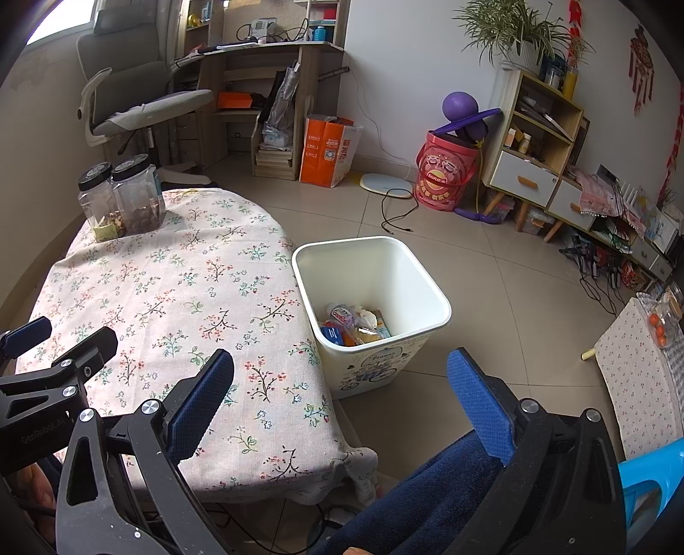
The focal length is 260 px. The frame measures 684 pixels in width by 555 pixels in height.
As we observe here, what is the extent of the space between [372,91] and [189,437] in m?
1.489

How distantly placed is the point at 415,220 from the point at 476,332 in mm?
587

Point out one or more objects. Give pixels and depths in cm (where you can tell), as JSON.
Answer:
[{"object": "white trash bin", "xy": [411, 256], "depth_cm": 48.8}, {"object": "cable", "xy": [402, 214]}]

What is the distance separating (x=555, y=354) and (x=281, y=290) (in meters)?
0.914

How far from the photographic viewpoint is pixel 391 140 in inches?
50.79

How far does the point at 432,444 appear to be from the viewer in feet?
1.570

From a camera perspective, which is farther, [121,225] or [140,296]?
[121,225]

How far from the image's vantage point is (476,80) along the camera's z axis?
0.939 metres

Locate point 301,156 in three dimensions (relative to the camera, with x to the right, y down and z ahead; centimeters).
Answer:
(-20.2, -61.4, 120.9)

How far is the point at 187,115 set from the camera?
1.049 meters

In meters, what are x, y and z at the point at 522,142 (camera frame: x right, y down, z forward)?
(0.859, -0.651, 0.908)

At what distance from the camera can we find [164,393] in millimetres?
251

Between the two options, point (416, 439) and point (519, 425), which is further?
point (416, 439)

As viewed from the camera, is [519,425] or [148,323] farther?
[148,323]

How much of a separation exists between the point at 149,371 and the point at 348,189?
45.84 inches

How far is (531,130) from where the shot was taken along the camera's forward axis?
90.9 cm

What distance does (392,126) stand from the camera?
123.4cm

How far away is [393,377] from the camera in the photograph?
0.546 m
